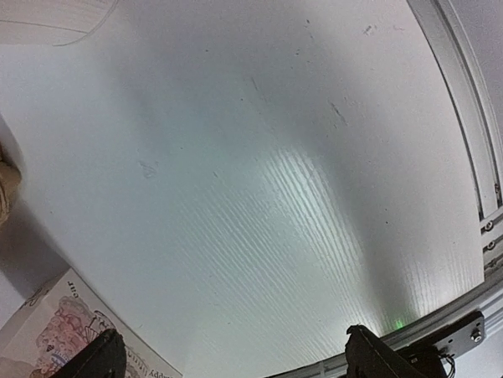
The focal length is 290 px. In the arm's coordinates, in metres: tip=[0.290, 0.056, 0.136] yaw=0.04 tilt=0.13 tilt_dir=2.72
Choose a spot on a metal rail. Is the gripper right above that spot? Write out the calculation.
Metal rail: pixel (464, 126)
Spot straight below the gripper: (255, 197)
Gap right in the picture ≈ 0.179 m
Gap up in the picture ≈ 0.068 m
Picture right, in the arm's axes = (cos(yaw), sin(yaw)) = (cos(0.04), sin(0.04)) = (0.999, 0.040)
Picture up, in the arm's axes = (-sin(yaw), cos(yaw)) = (-0.040, 0.999)
Move = gap right * picture right + gap up * picture up = 0.179 * (0.999, 0.040) + 0.068 * (-0.040, 0.999) = (0.176, 0.075) m
New position = tip + move = (0.290, 0.056) + (0.176, 0.075) = (0.466, 0.131) m
Distance to move = sqrt(0.176^2 + 0.075^2) = 0.191 m
Lined up (within 0.02 m)? 0.191 >= 0.02, so no
